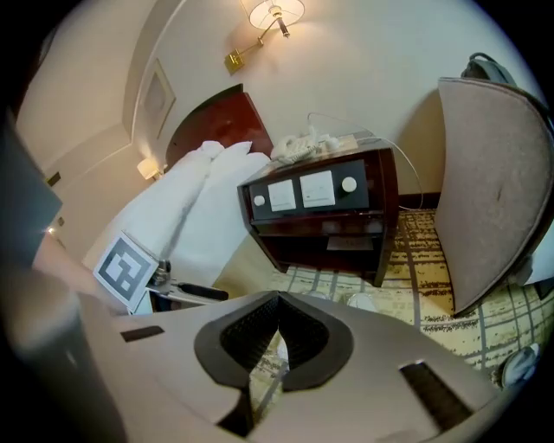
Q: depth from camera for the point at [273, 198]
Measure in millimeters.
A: 419 mm
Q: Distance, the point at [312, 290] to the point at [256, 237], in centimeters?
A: 35.8 cm
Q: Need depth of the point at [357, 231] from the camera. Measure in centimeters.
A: 32.7 cm
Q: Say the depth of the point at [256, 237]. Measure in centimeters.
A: 56.8 cm
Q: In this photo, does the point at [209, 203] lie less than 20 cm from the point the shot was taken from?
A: no
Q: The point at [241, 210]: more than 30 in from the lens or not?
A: no
